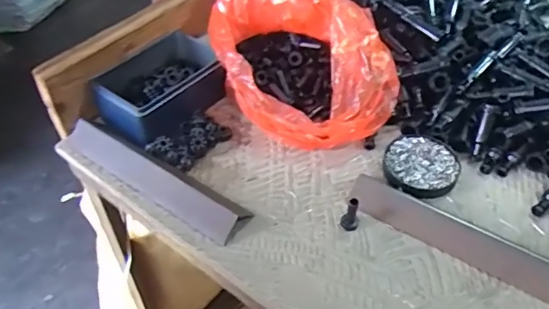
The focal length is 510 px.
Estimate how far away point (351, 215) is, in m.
0.511
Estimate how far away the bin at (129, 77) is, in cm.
64.4
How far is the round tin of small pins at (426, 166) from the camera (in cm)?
58.0
